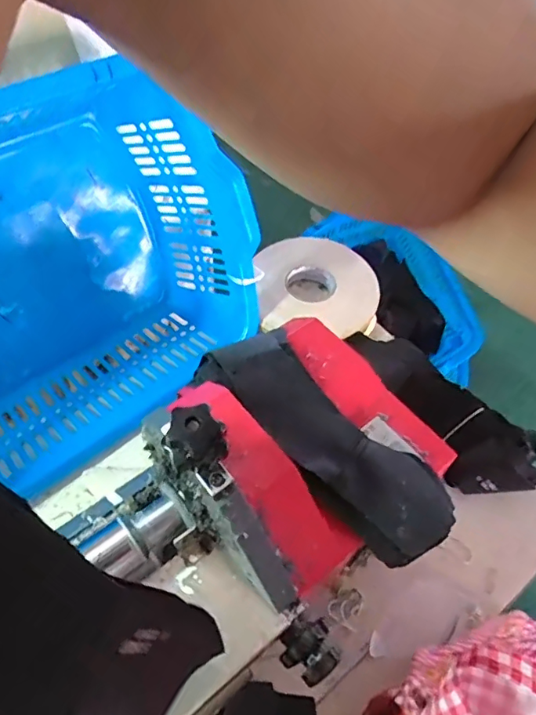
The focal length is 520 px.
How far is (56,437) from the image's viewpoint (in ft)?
2.262

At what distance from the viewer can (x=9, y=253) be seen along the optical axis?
0.711m

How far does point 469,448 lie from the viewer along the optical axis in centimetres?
63.9

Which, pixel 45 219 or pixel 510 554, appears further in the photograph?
pixel 45 219

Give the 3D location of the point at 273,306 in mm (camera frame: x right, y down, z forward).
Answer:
(9, -78, 805)

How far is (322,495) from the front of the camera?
0.457 m

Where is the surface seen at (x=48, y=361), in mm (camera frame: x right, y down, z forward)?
(-326, 6, 778)

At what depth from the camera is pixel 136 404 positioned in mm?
719

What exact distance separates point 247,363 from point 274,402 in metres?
0.050

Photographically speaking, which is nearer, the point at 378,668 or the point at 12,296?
the point at 378,668

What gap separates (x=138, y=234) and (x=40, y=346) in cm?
21.9

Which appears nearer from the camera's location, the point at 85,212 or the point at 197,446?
the point at 197,446

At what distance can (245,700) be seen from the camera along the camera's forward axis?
53.6 centimetres

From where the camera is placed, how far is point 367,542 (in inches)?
17.89

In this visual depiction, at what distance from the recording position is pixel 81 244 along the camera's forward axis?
2.557 ft

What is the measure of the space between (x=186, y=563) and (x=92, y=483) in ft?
0.918

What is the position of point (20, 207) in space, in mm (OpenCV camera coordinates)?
(-329, -199, 697)

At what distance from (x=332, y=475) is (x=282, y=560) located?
9.0 cm

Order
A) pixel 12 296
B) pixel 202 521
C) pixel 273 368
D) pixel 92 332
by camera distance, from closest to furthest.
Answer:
pixel 202 521, pixel 273 368, pixel 12 296, pixel 92 332

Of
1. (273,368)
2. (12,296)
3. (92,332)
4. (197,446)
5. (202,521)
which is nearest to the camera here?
(197,446)

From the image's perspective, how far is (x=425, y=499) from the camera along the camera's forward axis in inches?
18.31

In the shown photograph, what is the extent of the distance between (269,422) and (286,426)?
1.6cm

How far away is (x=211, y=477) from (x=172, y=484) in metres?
0.060
